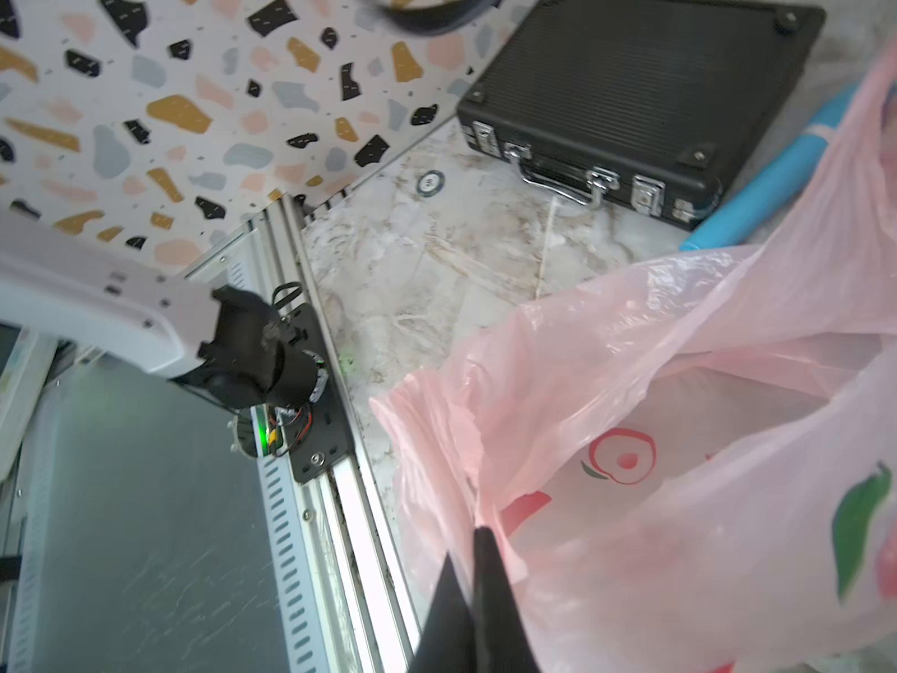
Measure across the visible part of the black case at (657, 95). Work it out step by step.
True size ~ 29.2 cm
Edge pixels: (495, 57), (771, 123)
Size in the image = sqrt((771 - 495)**2 + (123 - 57)**2) = 284 px
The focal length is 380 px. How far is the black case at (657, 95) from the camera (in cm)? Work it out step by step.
Depth = focal length * true size / size in the image = 380 * 29.2 / 284 = 39.1 cm
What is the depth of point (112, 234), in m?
0.529
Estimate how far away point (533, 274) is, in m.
0.398
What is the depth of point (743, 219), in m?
0.318
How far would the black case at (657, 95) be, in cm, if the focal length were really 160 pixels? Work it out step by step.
Depth = focal length * true size / size in the image = 160 * 29.2 / 284 = 16.5 cm
